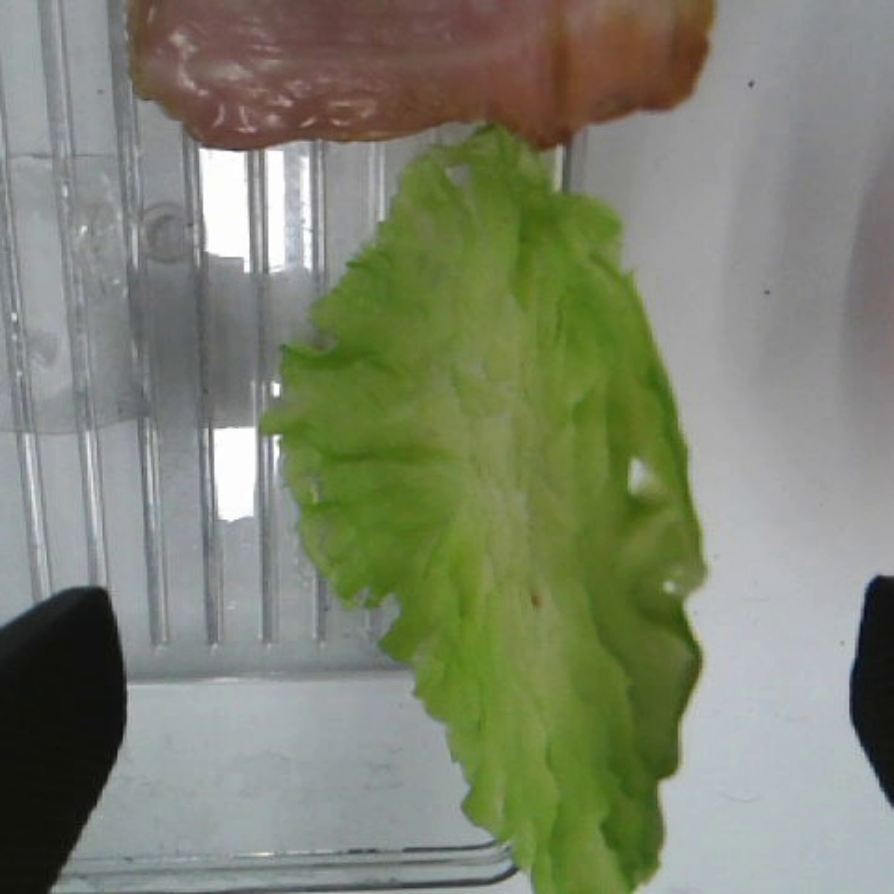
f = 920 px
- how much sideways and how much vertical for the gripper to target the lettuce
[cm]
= 0.2 left, 1.4 up
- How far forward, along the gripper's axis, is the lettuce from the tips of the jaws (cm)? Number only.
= 4.6
